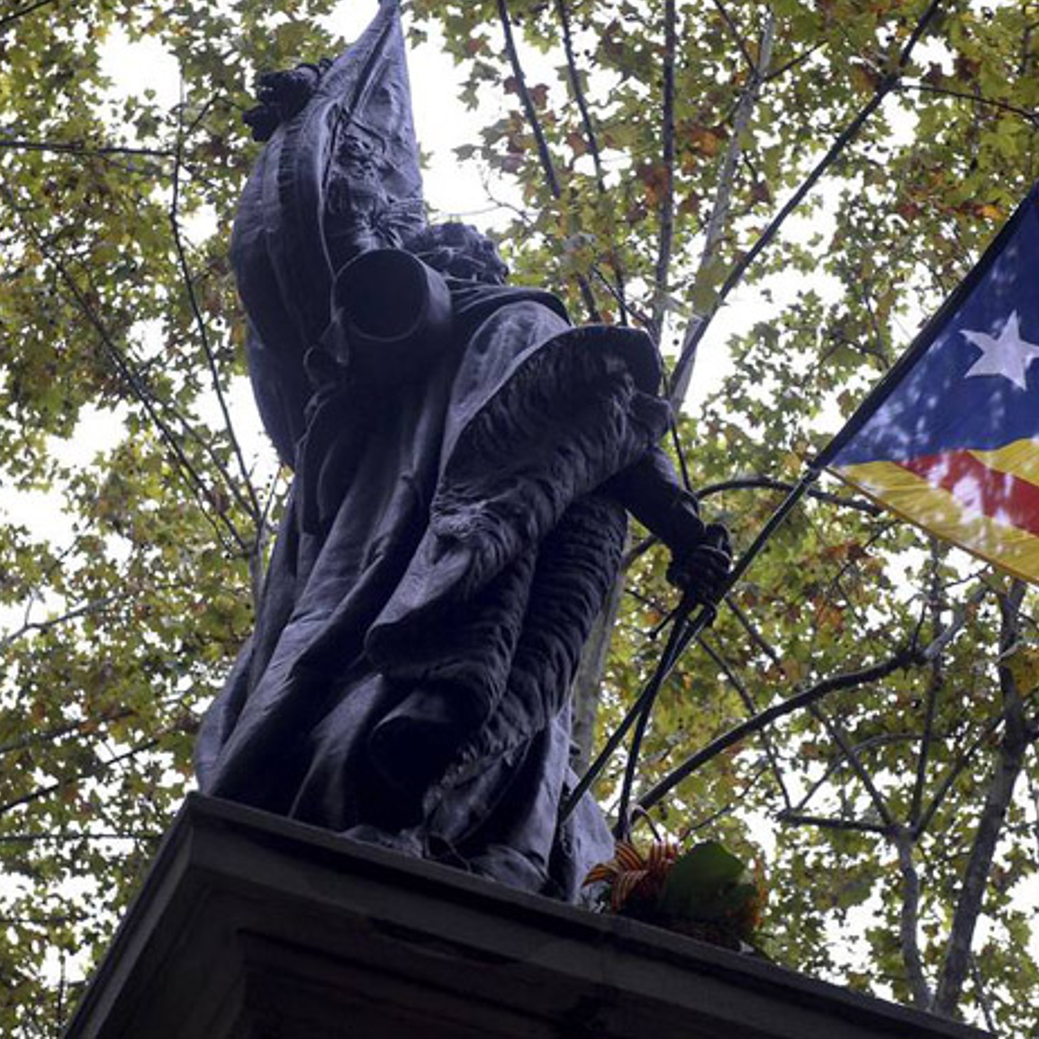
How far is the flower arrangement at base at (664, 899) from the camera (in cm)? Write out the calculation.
Endpoints: (590, 872), (759, 923)
Real size: about 33.2 cm
Apparent size = sqrt((759 - 590)^2 + (923 - 872)^2) = 177 px
Focal length: about 1770 px
Distance = focal length * real size / apparent size = 1770 * 33.2 / 177 = 332.0 cm
